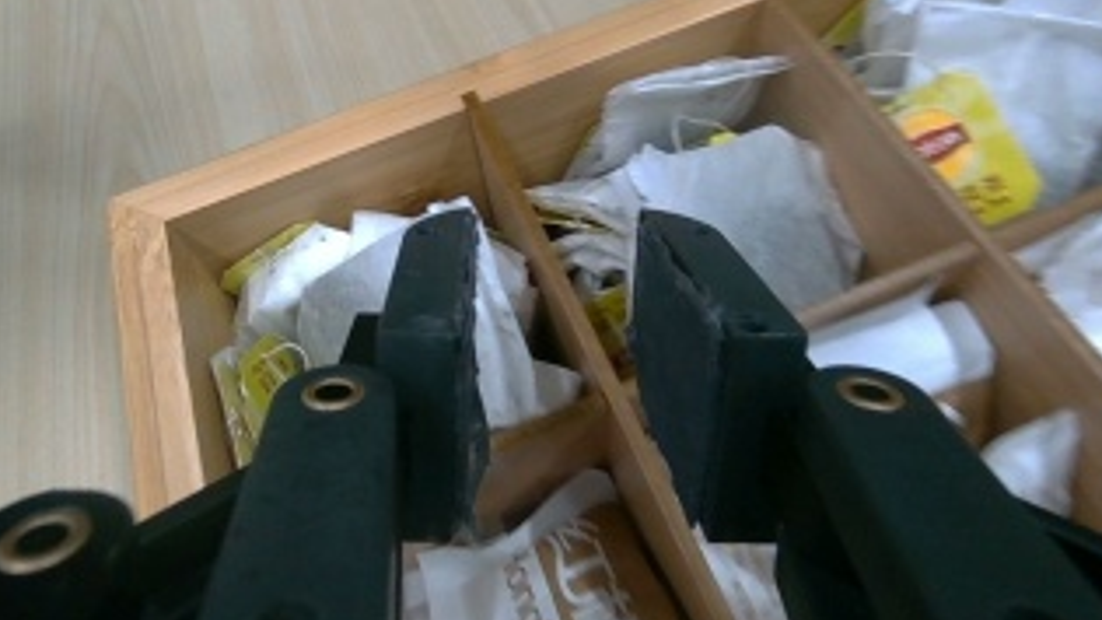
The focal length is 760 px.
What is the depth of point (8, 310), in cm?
23.9
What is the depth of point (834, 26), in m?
0.176
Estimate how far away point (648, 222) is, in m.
0.097
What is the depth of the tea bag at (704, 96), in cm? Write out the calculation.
Actual size ≈ 4.5 cm
Opposite edges: (588, 137), (786, 68)
Size in the image = √((786 − 588)² + (137 − 68)²) = 210 px
Depth = focal length × actual size / size in the image = 760 × 4.5 / 210 = 16.3 cm
